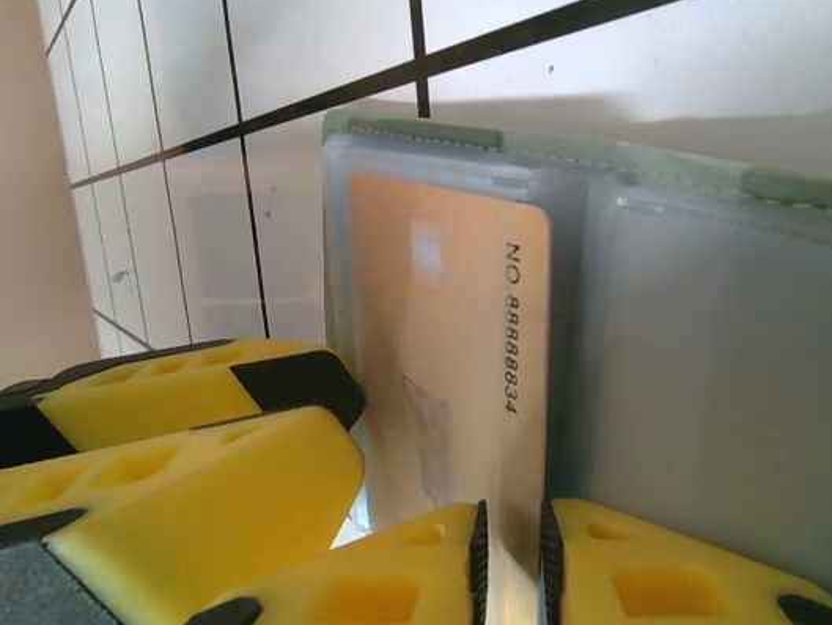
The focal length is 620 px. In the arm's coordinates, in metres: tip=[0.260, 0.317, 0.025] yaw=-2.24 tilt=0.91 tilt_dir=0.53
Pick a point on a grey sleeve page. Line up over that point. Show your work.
Grey sleeve page: pixel (785, 377)
Going straight down, the gripper lands at: (530, 527)
Offset right in the picture: about 0.036 m
Offset up in the picture: about 0.031 m
Picture right, in the arm's axes = (cos(yaw), sin(yaw)) = (cos(-2.24), sin(-2.24)) = (-0.620, -0.784)
Picture up, in the arm's axes = (-sin(yaw), cos(yaw)) = (0.784, -0.620)
Move = offset right * picture right + offset up * picture up = 0.036 * (-0.620, -0.784) + 0.031 * (0.784, -0.620) = (0.002, -0.047) m
Goal = tip + move = (0.260, 0.317) + (0.002, -0.047) = (0.262, 0.270) m
Length of the move = sqrt(0.002^2 + (-0.047)^2) = 0.047 m
Lined up before moving (within 0.02 m)? 0.047 >= 0.02, so no
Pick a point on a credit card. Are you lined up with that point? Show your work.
Credit card: pixel (449, 329)
Going straight down, the gripper lands at: (530, 527)
Offset right in the picture: about -0.021 m
Offset up in the picture: about 0.028 m
Picture right, in the arm's axes = (cos(yaw), sin(yaw)) = (cos(-2.24), sin(-2.24)) = (-0.620, -0.784)
Picture up, in the arm's axes = (-sin(yaw), cos(yaw)) = (0.784, -0.620)
Move = offset right * picture right + offset up * picture up = -0.021 * (-0.620, -0.784) + 0.028 * (0.784, -0.620) = (0.035, -0.001) m
Goal = tip + move = (0.260, 0.317) + (0.035, -0.001) = (0.295, 0.316) m
Length of the move = sqrt(0.035^2 + (-0.001)^2) = 0.035 m
Lined up (within 0.02 m)? 0.035 >= 0.02, so no
